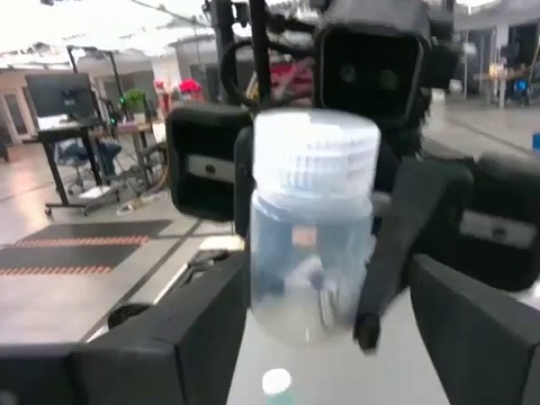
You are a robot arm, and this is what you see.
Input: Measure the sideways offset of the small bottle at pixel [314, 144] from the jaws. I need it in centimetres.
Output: left by 0.6cm
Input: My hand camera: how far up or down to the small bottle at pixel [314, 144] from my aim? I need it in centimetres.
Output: up by 3.8cm
